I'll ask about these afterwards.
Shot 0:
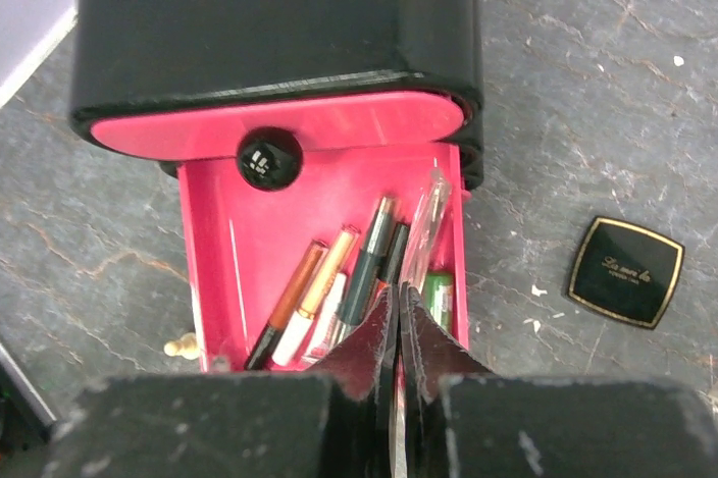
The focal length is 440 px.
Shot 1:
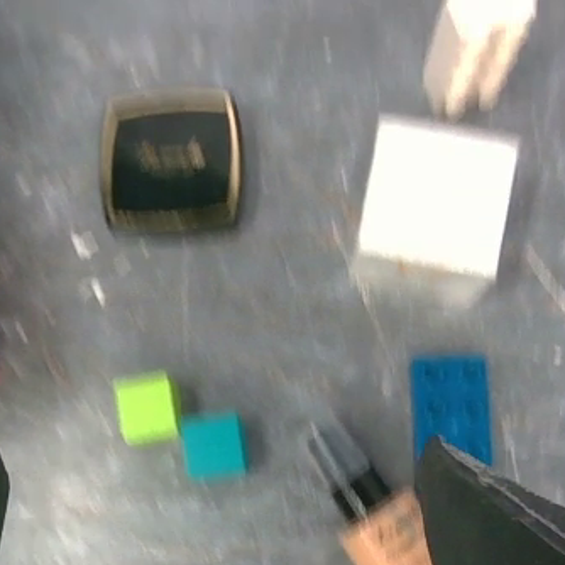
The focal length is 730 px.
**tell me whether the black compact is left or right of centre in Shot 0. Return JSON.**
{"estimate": "right"}

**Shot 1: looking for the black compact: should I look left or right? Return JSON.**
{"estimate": "left"}

